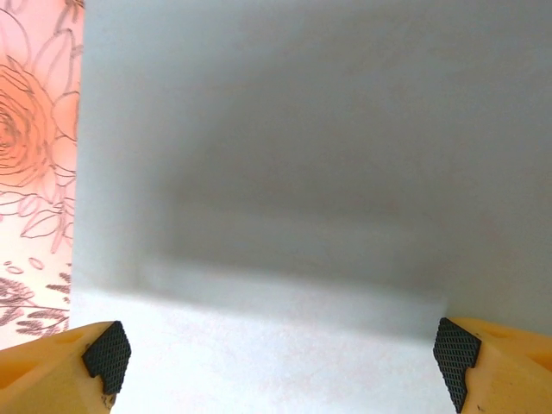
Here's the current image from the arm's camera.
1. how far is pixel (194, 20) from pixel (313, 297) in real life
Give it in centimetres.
about 8.5 centimetres
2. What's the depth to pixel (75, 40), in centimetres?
about 9.7 centimetres
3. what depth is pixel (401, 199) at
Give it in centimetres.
about 9.0 centimetres
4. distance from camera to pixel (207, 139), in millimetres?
about 96 millimetres
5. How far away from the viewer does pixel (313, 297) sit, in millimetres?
about 101 millimetres
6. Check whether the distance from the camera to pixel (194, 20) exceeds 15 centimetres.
no
